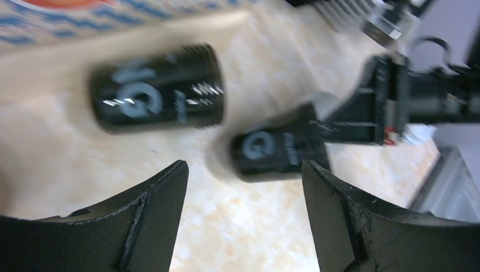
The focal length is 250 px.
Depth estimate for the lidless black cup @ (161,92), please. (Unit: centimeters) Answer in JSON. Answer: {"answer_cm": 20.6}
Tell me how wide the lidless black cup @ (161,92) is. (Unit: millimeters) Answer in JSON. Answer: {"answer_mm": 63}
